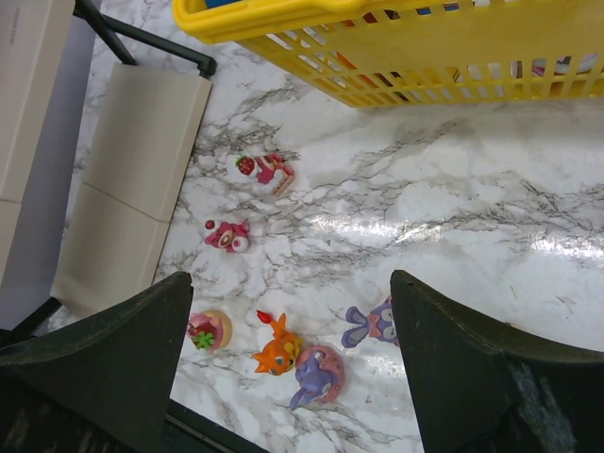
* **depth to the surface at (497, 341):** 0.075m
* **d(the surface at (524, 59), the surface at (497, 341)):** 0.267m
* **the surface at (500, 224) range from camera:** 0.360m
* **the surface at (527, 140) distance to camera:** 0.355m
